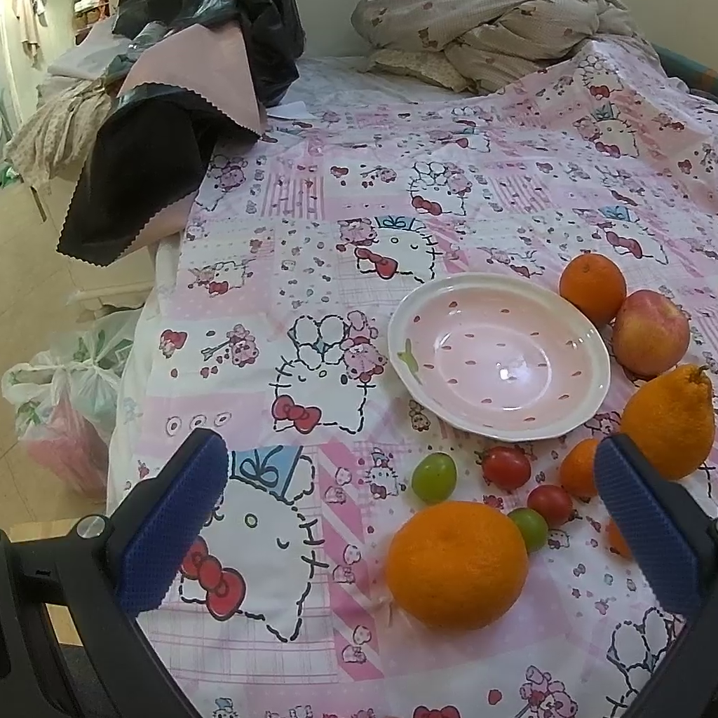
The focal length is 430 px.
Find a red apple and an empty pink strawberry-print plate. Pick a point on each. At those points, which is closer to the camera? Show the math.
Red apple: at (649, 333), depth ≈ 35.8 cm
Empty pink strawberry-print plate: at (576, 416), depth ≈ 32.2 cm
Depths: 32.2 < 35.8
Answer: empty pink strawberry-print plate
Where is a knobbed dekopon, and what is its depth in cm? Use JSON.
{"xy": [667, 423], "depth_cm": 26.9}
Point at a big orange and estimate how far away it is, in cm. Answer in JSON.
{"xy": [456, 564], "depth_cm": 18.2}
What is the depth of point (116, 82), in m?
0.378
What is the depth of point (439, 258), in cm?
49.3
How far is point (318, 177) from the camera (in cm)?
59.4
